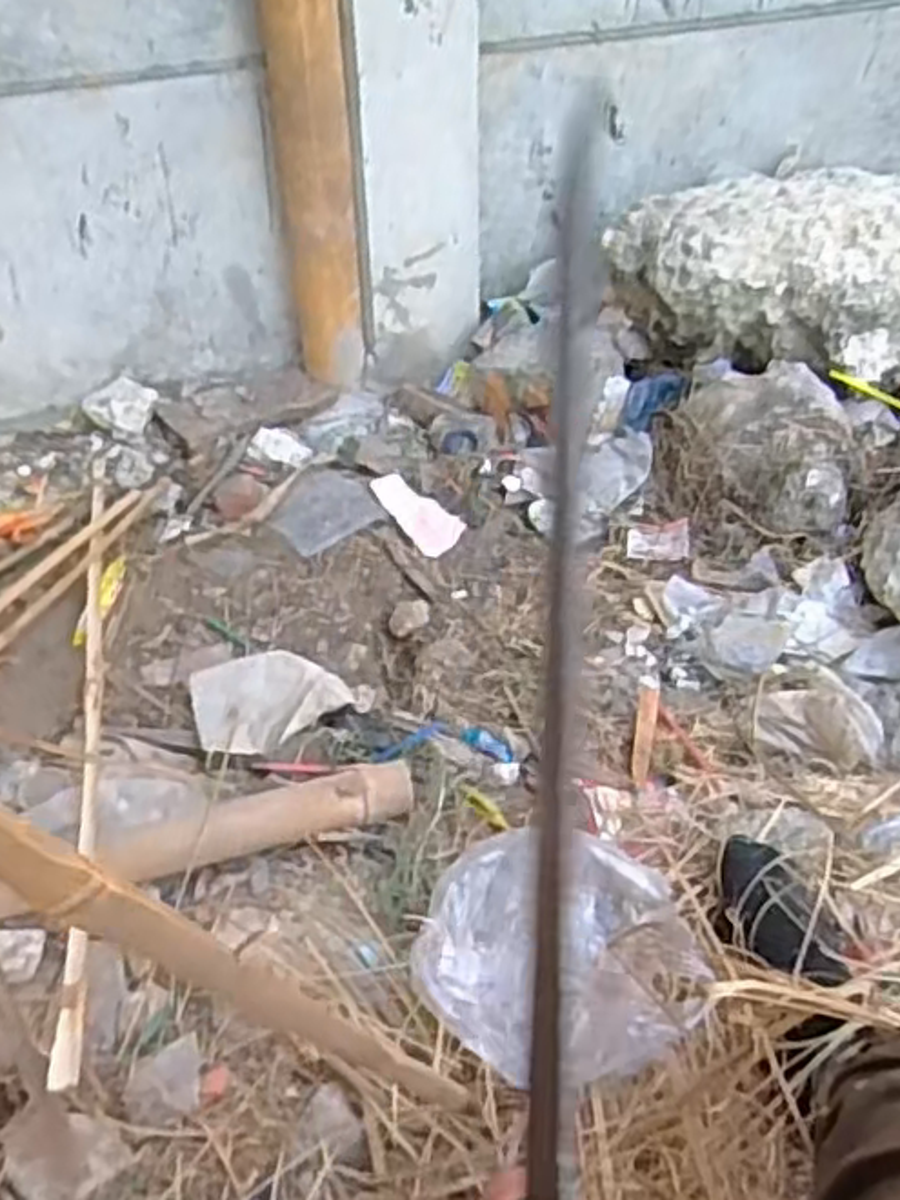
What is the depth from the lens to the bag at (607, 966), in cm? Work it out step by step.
Edge pixels: (411, 972), (712, 972)
Actual span across the view ≈ 22.7 cm
Span in pixels = 712 - 411 = 301 px
Focal length ≈ 1070 px
Depth = focal length * actual span / span in pixels = 1070 * 22.7 / 301 = 80.7 cm
